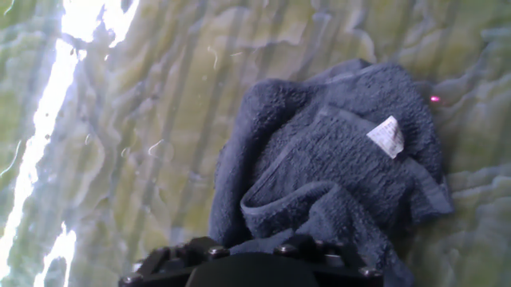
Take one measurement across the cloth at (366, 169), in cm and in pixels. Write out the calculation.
Real span ≈ 21.2 cm
Endpoints: (228, 139), (447, 187)
Span in pixels = √((447 − 228)² + (187 − 139)²) = 224 px
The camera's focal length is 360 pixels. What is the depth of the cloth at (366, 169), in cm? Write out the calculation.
Depth = focal length × real span ÷ span in pixels = 360 × 21.2 ÷ 224 = 34.1 cm
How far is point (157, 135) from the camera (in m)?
0.38
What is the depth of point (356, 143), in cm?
31.2
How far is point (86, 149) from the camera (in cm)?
39.0
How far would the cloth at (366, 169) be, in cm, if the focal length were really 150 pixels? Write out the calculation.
Depth = focal length × real span ÷ span in pixels = 150 × 21.2 ÷ 224 = 14.2 cm
